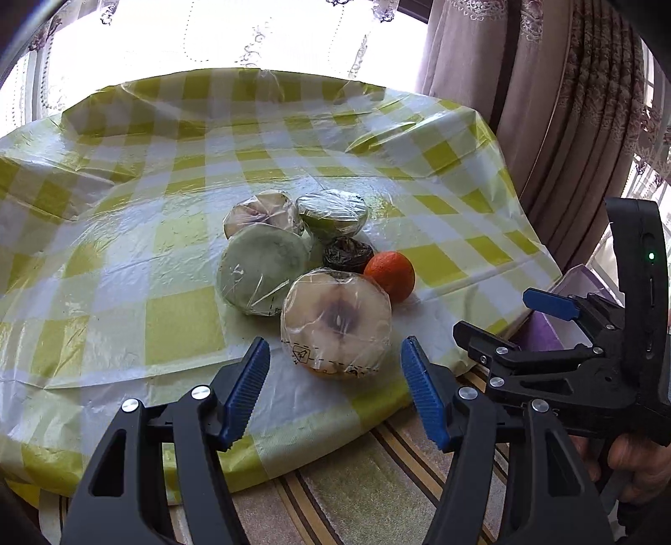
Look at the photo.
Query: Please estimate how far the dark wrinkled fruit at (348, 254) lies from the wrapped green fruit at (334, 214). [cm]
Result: 3.4 cm
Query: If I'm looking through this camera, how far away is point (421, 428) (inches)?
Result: 5.5 in
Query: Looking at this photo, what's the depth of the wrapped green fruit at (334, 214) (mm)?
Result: 199 mm
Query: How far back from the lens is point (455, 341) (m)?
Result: 0.160 m
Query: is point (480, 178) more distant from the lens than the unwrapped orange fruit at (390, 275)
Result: yes
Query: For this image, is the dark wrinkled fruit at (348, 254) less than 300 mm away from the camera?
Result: yes
